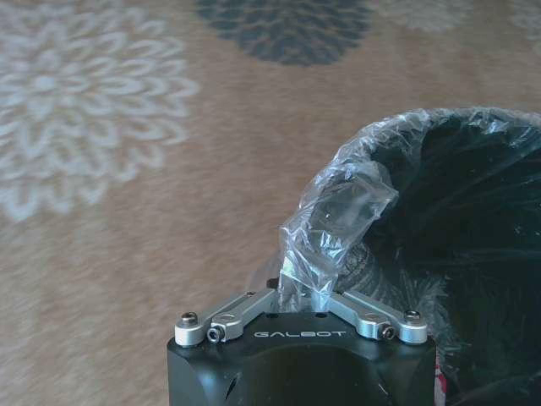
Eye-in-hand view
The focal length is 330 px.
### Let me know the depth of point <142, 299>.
About 41.5 centimetres

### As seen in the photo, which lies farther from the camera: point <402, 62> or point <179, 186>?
Point <402, 62>

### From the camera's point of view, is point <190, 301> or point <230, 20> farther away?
Point <230, 20>

